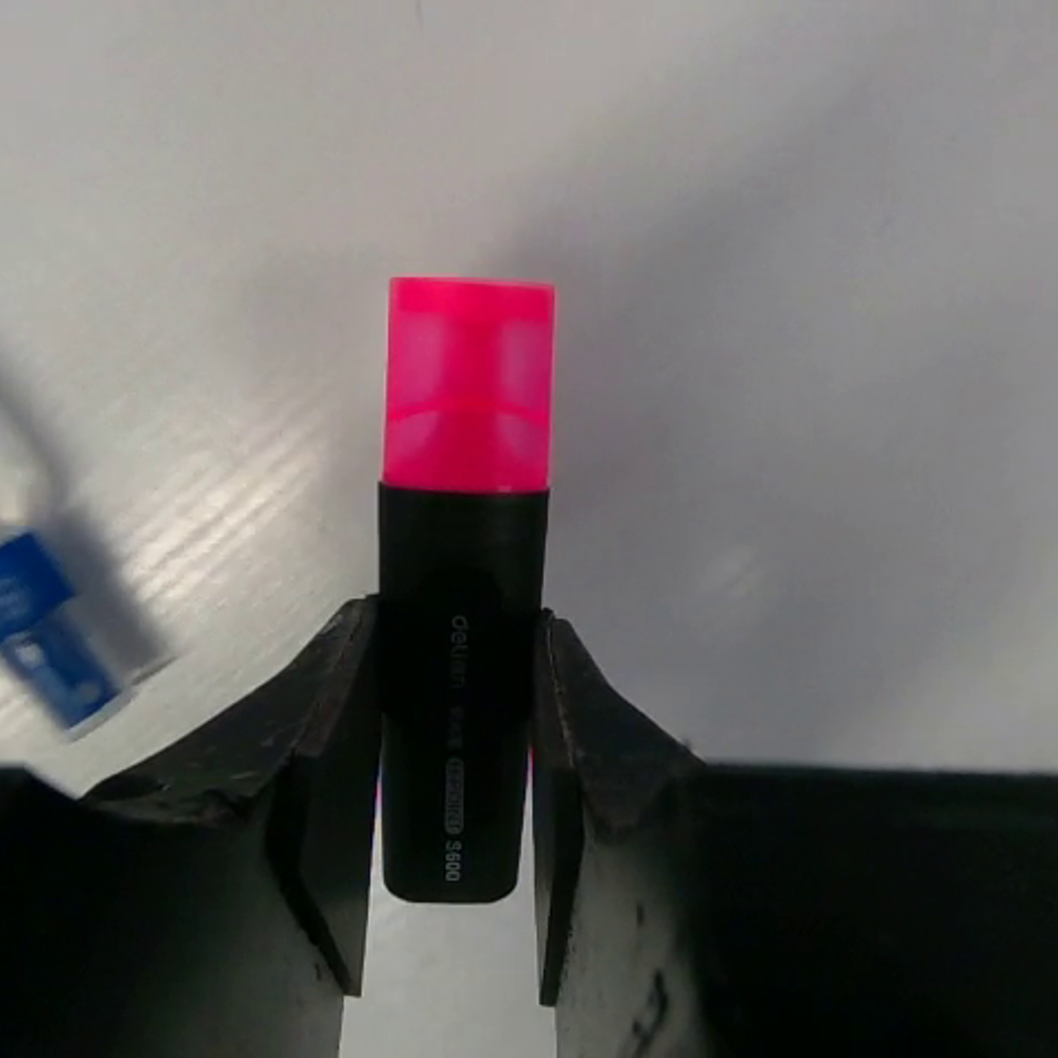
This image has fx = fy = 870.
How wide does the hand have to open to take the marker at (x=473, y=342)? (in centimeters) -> Approx. 2.4cm
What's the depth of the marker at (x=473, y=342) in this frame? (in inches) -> Approx. 4.6in
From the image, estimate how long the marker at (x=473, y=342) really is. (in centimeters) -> Approx. 9.6cm
